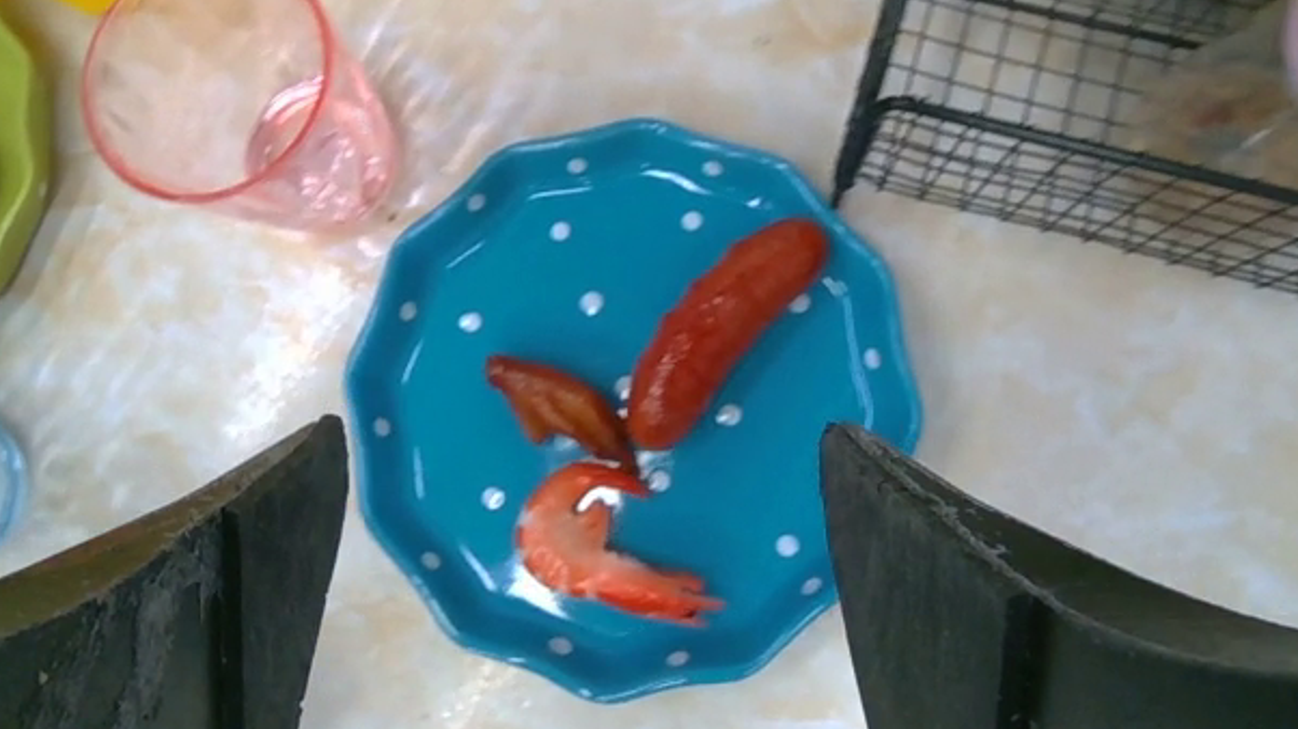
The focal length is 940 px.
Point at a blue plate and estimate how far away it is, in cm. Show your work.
Pixel: (546, 266)
Endpoints: (518, 662), (737, 148)
Span in pixels = sqrt((737 - 518)^2 + (662 - 148)^2) = 559 px
Physical span: about 19.2 cm
Depth = focal length * physical span / span in pixels = 940 * 19.2 / 559 = 32.3 cm
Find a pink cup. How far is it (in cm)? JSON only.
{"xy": [233, 108], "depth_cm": 38.3}
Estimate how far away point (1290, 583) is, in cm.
30.6
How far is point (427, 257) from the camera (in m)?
0.345
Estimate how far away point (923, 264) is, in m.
0.337
